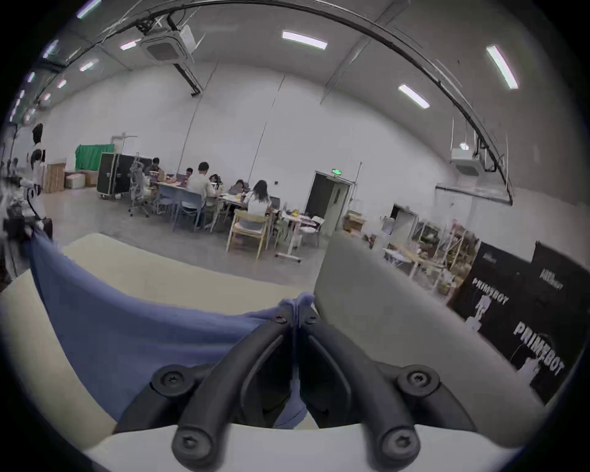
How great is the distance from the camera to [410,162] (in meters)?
6.078

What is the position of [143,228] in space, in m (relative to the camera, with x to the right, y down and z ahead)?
(-2.702, -0.137, 2.341)

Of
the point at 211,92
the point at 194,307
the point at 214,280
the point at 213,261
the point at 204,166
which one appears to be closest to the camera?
the point at 194,307

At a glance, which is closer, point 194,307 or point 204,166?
point 194,307

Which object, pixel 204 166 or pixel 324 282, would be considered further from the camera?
pixel 204 166

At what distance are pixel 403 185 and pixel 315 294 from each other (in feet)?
24.051

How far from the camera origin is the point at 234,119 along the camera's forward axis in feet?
15.317

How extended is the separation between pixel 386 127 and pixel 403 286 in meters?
7.474

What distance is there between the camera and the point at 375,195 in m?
6.272

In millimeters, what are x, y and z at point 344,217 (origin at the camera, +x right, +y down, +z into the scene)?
(1760, -669, 6059)

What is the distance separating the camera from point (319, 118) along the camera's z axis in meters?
5.103

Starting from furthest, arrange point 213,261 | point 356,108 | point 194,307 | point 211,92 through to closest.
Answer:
1. point 356,108
2. point 211,92
3. point 213,261
4. point 194,307

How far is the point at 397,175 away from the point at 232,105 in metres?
6.781

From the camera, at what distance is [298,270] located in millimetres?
2887

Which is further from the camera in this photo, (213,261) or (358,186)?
(358,186)

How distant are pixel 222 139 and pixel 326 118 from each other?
3600 mm

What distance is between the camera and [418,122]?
15.518 ft

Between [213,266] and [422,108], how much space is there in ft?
24.533

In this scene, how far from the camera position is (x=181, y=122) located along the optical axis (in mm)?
4301

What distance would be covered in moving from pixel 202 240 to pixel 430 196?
9.427 metres

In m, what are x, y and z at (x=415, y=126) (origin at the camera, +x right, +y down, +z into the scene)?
(4.931, -4.497, 5.112)

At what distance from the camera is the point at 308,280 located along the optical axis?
2634 millimetres

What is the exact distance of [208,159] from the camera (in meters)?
4.893
